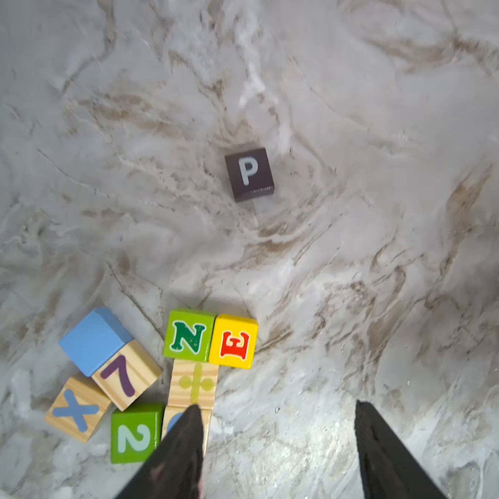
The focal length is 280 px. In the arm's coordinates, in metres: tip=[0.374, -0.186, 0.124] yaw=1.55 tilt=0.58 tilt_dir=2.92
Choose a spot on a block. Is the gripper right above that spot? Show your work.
Block: at (233, 345)
Spot straight below the gripper: (263, 348)
Error right in the picture ≈ -0.021 m
Error up in the picture ≈ 0.006 m
Picture right, in the arm's axes = (cos(yaw), sin(yaw)) = (cos(1.55), sin(1.55)) = (0.021, 1.000)
Picture up, in the arm's axes = (-sin(yaw), cos(yaw)) = (-1.000, 0.021)
Move = error right × picture right + error up × picture up = -0.021 × (0.021, 1.000) + 0.006 × (-1.000, 0.021) = (-0.006, -0.021) m
Goal = tip + move = (0.374, -0.186) + (-0.006, -0.021) = (0.368, -0.207) m
Distance to move = √((-0.006)² + (-0.021)²) = 0.022 m
Lined up (within 0.02 m)? 0.022 ≥ 0.02, so no
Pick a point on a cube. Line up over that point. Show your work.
Cube: at (136, 433)
Spot straight below the gripper: (263, 348)
Error right in the picture ≈ -0.082 m
Error up in the picture ≈ -0.045 m
Picture right, in the arm's axes = (cos(yaw), sin(yaw)) = (cos(1.55), sin(1.55)) = (0.021, 1.000)
Picture up, in the arm's axes = (-sin(yaw), cos(yaw)) = (-1.000, 0.021)
Move = error right × picture right + error up × picture up = -0.082 × (0.021, 1.000) + (-0.045) × (-1.000, 0.021) = (0.043, -0.083) m
Goal = tip + move = (0.374, -0.186) + (0.043, -0.083) = (0.417, -0.269) m
Distance to move = √(0.043² + (-0.083)²) = 0.093 m
Lined up already (within 0.02 m)? 0.093 ≥ 0.02, so no
